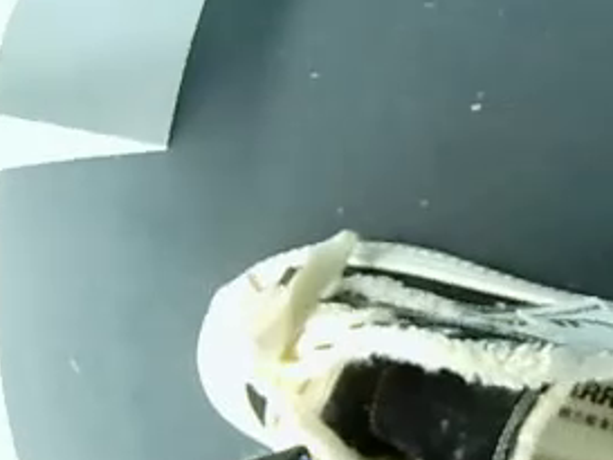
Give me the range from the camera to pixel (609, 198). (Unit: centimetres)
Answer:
About 16.9 cm.
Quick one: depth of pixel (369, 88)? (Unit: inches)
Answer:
About 9.3 in.
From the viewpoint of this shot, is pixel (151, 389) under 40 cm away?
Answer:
Yes.
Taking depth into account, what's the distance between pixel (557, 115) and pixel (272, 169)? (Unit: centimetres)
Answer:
About 15.1 cm.
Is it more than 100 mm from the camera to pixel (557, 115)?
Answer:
Yes.
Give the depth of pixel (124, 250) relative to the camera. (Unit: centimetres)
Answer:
About 33.9 cm.
